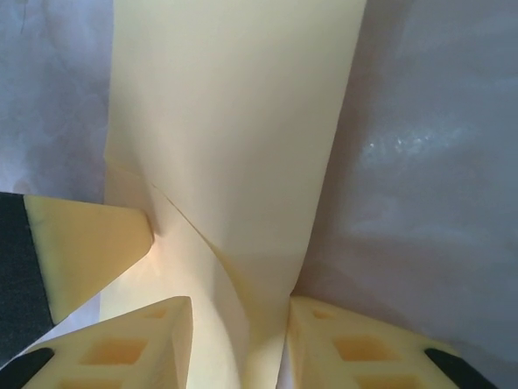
Does pointing the jaws straight at the yellow paper near <231, 64> require an upward or a downward shift in the gripper camera image? -> Up
how far in front of the tool tip is the yellow paper near <231, 64>, along the approach -> 0.026 metres
Relative to the gripper, how far over to the left or right is the yellow paper near <231, 64>? -> Left: 0.002 metres
